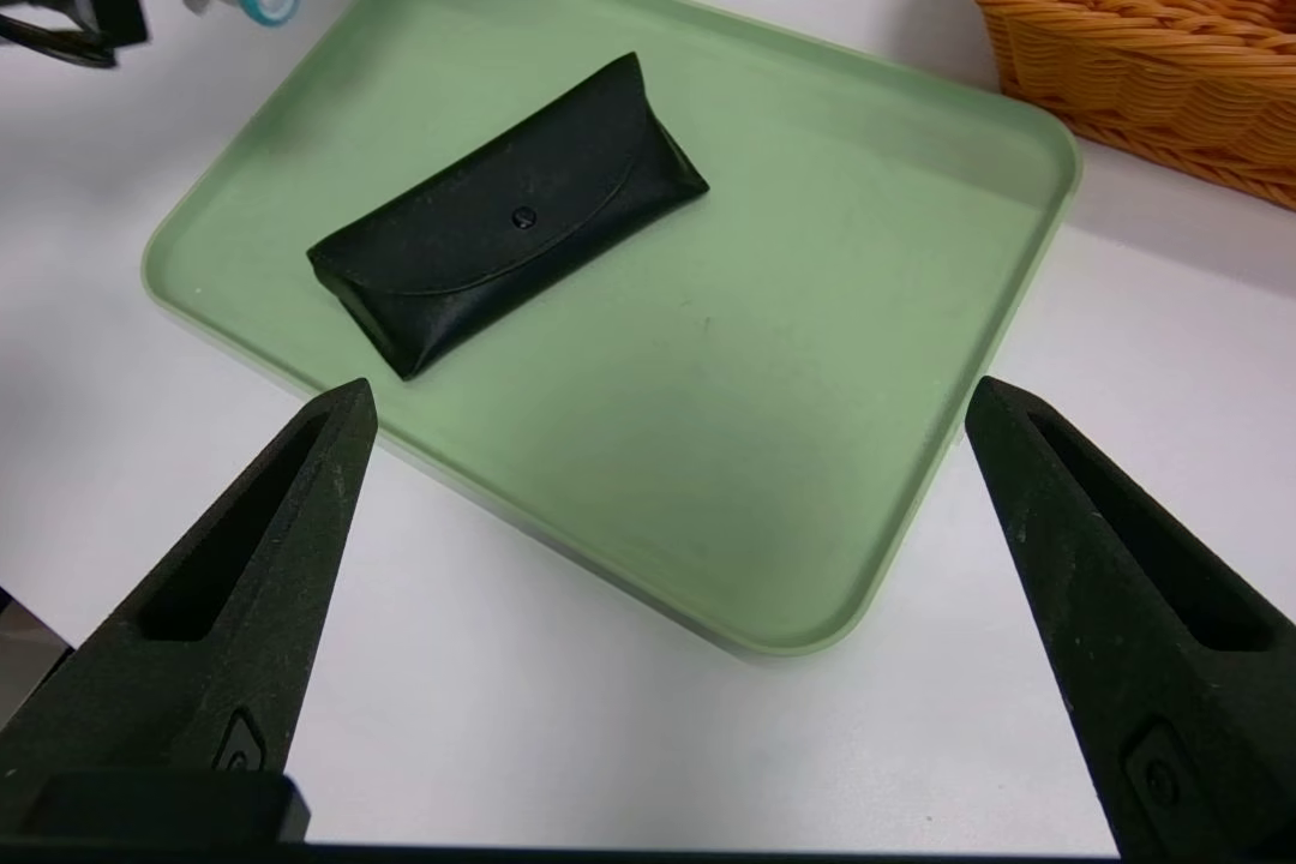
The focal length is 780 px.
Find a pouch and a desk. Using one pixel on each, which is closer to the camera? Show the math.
Pouch: at (513, 227), depth ≈ 33.2 cm
Desk: at (7, 301), depth ≈ 41.3 cm
Compare the depths: 33.2 < 41.3
Answer: pouch
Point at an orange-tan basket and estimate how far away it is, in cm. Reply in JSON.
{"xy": [1182, 95], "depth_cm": 28.8}
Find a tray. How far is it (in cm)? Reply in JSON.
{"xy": [789, 421], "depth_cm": 31.6}
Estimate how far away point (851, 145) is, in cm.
36.1
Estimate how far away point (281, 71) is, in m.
0.444
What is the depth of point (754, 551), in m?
0.300
